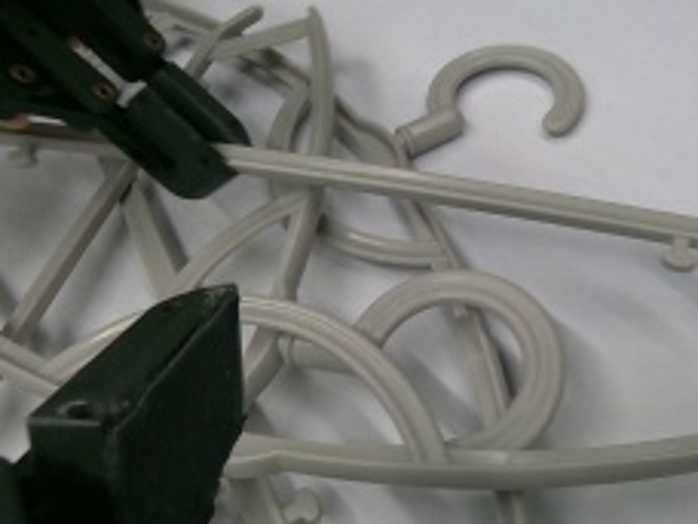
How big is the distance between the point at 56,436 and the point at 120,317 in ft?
0.645

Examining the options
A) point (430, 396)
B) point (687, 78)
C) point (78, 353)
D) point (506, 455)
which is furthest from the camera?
point (687, 78)

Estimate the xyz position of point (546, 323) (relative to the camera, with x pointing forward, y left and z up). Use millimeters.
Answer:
(197, -60, -19)

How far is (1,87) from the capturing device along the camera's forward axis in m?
0.208

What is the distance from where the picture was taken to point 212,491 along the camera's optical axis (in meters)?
0.088

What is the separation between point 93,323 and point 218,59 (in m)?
0.146

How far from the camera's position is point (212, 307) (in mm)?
91

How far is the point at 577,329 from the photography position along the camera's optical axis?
0.208 metres

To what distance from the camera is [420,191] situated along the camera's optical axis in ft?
0.713

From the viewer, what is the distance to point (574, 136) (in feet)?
0.852

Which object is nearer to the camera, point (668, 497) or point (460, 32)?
point (668, 497)

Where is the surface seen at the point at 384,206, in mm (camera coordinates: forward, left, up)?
(258, -14, 21)

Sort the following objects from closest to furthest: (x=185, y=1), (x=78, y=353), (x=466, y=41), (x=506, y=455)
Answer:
(x=506, y=455), (x=78, y=353), (x=466, y=41), (x=185, y=1)

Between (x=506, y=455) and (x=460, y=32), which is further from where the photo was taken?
(x=460, y=32)

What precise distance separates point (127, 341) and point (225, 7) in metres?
0.331

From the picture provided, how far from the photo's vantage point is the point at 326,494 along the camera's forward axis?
0.196 metres

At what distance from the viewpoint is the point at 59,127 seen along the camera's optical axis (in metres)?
0.281

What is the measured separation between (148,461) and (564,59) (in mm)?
270

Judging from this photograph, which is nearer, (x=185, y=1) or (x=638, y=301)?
(x=638, y=301)

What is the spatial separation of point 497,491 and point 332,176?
11.2 cm

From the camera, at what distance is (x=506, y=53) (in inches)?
11.49

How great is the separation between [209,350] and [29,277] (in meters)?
0.221

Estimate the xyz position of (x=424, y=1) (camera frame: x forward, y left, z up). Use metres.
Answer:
(0.340, -0.039, 0.133)
